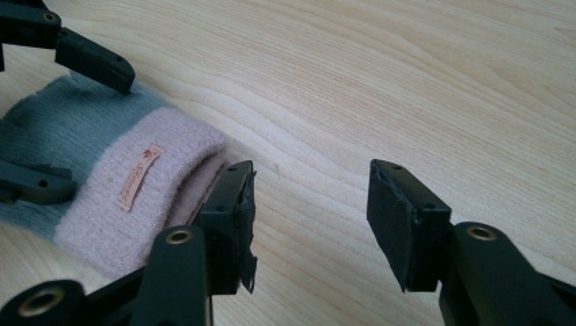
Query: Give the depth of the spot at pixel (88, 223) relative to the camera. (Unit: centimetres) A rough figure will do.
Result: 13 cm
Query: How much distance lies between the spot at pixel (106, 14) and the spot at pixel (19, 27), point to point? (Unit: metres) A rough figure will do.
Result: 0.12 m
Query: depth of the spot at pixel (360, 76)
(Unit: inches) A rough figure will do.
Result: 8 in
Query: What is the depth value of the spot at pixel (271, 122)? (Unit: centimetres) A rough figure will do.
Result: 19 cm
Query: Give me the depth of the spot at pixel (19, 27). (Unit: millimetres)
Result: 148 mm
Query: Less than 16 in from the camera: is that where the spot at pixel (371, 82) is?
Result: yes
